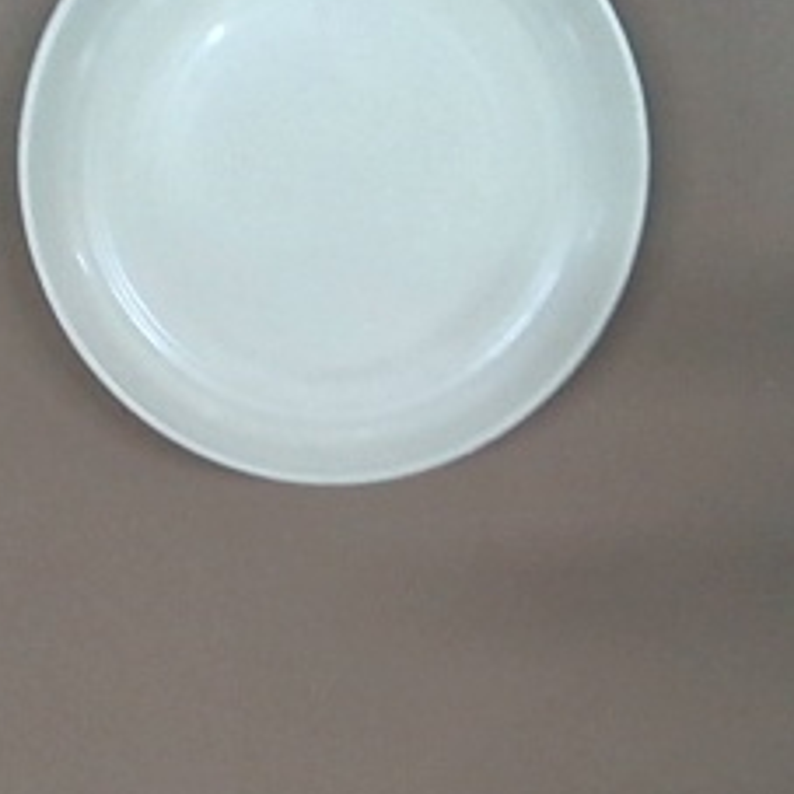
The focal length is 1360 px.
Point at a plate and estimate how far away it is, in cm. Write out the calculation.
Pixel: (330, 145)
Edge pixels: (19, 160), (648, 160)
Apparent size = 648 - 19 = 629 px
Real size ≈ 19.8 cm
Distance from the camera = focal length · real size / apparent size = 1360 · 19.8 / 629 = 42.8 cm
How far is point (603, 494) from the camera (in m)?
0.490
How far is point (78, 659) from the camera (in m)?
0.520
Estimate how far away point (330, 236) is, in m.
0.452
